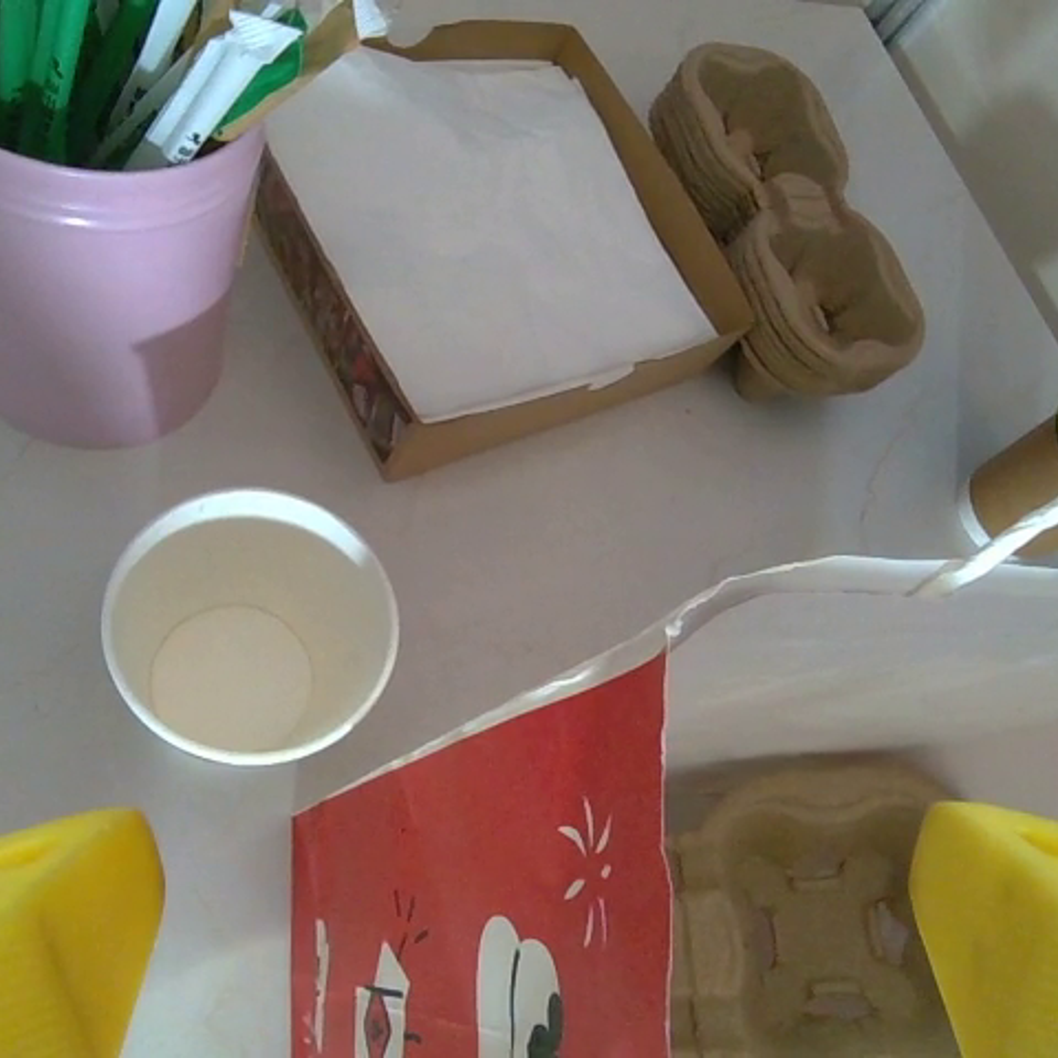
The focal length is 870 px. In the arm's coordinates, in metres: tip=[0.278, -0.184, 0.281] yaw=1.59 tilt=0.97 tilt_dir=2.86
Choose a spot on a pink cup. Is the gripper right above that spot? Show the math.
Pink cup: pixel (91, 287)
Where the gripper would land: (244, 923)
Offset right in the image ≈ -0.083 m
Offset up in the image ≈ 0.178 m
Image right, in the arm's axes = (cos(yaw), sin(yaw)) = (cos(1.59), sin(1.59)) = (-0.019, 1.000)
Image up, in the arm's axes = (-sin(yaw), cos(yaw)) = (-1.000, -0.019)
Move = offset right × image right + offset up × image up = -0.083 × (-0.019, 1.000) + 0.178 × (-1.000, -0.019) = (-0.176, -0.086) m
New position = tip + move = (0.278, -0.184) + (-0.176, -0.086) = (0.102, -0.270) m
Length of the move = √((-0.176)² + (-0.086)²) = 0.196 m
Lined up (within 0.02 m)? 0.196 ≥ 0.02, so no
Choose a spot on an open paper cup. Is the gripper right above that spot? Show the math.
Open paper cup: pixel (250, 624)
Where the gripper would land: (244, 923)
Offset right in the image ≈ -0.013 m
Offset up in the image ≈ 0.111 m
Image right, in the arm's axes = (cos(yaw), sin(yaw)) = (cos(1.59), sin(1.59)) = (-0.019, 1.000)
Image up, in the arm's axes = (-sin(yaw), cos(yaw)) = (-1.000, -0.019)
Move = offset right × image right + offset up × image up = -0.013 × (-0.019, 1.000) + 0.111 × (-1.000, -0.019) = (-0.111, -0.015) m
New position = tip + move = (0.278, -0.184) + (-0.111, -0.015) = (0.167, -0.199) m
Length of the move = √((-0.111)² + (-0.015)²) = 0.112 m
Lined up (within 0.02 m)? 0.112 ≥ 0.02, so no
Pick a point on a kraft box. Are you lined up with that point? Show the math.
Kraft box: pixel (333, 331)
Where the gripper would land: (244, 923)
Offset right in the image ≈ 0.004 m
Offset up in the image ≈ 0.242 m
Image right, in the arm's axes = (cos(yaw), sin(yaw)) = (cos(1.59), sin(1.59)) = (-0.019, 1.000)
Image up, in the arm's axes = (-sin(yaw), cos(yaw)) = (-1.000, -0.019)
Move = offset right × image right + offset up × image up = 0.004 × (-0.019, 1.000) + 0.242 × (-1.000, -0.019) = (-0.242, -0.001) m
New position = tip + move = (0.278, -0.184) + (-0.242, -0.001) = (0.036, -0.185) m
Length of the move = √((-0.242)² + (-0.001)²) = 0.242 m
Lined up (within 0.02 m)? 0.242 ≥ 0.02, so no
